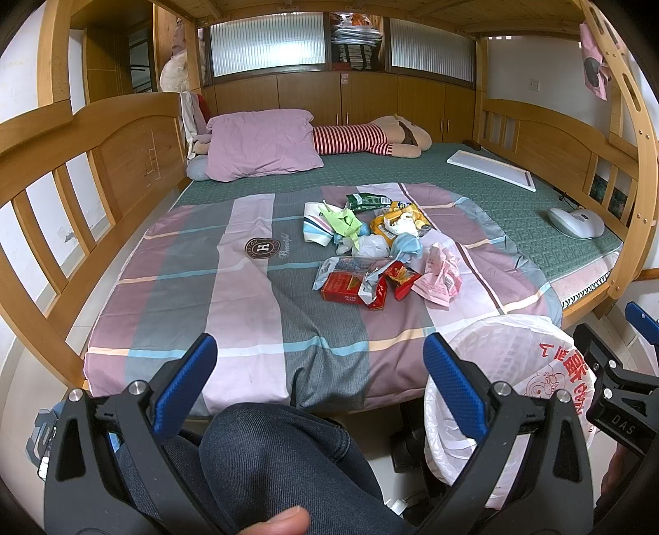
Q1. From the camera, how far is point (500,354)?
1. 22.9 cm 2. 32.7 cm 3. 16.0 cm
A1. 2

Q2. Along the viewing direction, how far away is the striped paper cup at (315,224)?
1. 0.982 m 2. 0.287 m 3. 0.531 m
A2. 3

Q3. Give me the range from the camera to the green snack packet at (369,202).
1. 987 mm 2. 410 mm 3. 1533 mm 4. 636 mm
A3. 4

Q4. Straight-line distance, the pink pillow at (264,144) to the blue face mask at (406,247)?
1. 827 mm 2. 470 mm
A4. 1

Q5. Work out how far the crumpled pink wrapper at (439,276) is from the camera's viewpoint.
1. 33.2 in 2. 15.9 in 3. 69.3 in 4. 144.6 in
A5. 2

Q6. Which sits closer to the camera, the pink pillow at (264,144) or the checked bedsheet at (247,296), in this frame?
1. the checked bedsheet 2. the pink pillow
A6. 1

